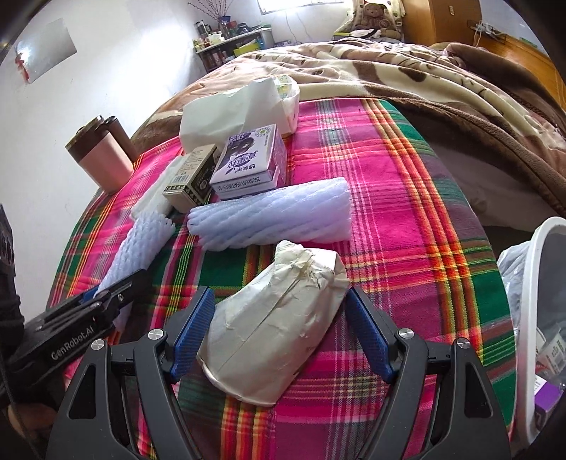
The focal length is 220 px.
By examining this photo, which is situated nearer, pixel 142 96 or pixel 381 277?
pixel 381 277

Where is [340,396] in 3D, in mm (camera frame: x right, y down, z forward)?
(33, 85, 89)

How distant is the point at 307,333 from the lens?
9.2 centimetres

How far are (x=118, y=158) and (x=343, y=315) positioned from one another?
0.39m

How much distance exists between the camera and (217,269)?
0.16 m

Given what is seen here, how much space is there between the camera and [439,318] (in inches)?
3.73

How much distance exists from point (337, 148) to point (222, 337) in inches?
7.58

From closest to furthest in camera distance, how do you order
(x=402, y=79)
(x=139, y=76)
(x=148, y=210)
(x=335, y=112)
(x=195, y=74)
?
(x=148, y=210), (x=335, y=112), (x=402, y=79), (x=139, y=76), (x=195, y=74)

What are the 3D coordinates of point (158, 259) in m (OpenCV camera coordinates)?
(-0.108, 0.022, 0.179)

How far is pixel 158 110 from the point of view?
22.17 inches

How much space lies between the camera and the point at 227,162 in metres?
0.17

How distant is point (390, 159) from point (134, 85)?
5.627ft

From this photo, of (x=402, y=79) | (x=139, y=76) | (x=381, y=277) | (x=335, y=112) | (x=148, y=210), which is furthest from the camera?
(x=139, y=76)

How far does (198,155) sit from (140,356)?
19.5cm

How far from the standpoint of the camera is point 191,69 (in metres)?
1.53

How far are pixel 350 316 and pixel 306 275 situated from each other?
4.0 cm

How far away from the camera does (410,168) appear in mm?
161

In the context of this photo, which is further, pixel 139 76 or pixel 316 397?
pixel 139 76

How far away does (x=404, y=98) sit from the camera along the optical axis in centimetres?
27.7

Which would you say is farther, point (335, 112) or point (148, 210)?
point (335, 112)

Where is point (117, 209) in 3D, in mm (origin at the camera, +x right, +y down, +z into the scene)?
(-238, -39, 261)

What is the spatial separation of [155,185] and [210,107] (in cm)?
11.1

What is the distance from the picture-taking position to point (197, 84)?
669 mm
